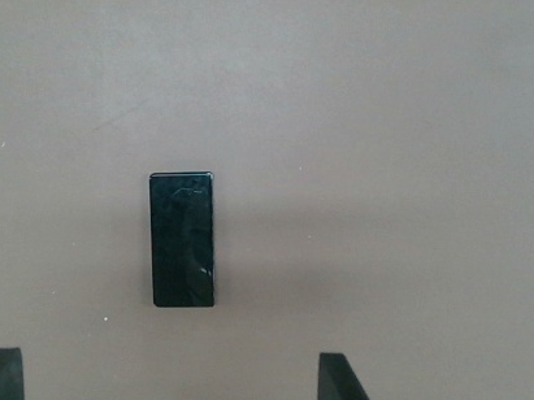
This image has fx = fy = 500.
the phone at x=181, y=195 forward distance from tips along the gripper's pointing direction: 412 mm
